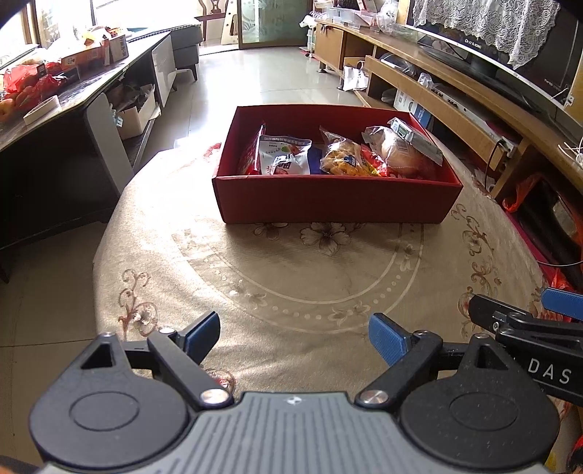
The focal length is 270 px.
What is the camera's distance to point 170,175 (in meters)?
0.36

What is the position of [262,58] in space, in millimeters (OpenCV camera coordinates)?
(-253, -1531, 1725)

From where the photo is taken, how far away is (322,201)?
282mm

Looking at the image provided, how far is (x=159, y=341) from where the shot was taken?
84mm

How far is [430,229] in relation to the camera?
314mm

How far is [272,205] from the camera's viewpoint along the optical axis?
0.28m

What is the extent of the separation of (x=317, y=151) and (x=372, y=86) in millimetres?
798

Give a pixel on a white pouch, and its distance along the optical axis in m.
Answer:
(284, 155), 0.314 m

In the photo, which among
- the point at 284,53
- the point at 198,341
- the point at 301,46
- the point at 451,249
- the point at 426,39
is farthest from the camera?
the point at 301,46

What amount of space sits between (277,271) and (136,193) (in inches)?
9.66

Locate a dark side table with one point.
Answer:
[54,158]

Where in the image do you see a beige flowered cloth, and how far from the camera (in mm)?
[292, 284], 267 mm

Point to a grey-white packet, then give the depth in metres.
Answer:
(415, 137), 0.275 metres

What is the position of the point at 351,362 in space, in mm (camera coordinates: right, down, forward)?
(51, 98, 225)

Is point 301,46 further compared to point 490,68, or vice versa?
point 301,46

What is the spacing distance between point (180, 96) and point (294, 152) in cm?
131.5

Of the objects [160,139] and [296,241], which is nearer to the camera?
[296,241]

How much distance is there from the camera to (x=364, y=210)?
294 millimetres

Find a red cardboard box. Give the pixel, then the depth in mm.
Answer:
[328,199], 280 mm

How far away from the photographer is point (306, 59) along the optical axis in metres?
1.71

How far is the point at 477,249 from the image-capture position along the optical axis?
298mm

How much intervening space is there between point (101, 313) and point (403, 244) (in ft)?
1.15

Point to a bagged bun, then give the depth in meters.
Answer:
(397, 150), 0.289 meters
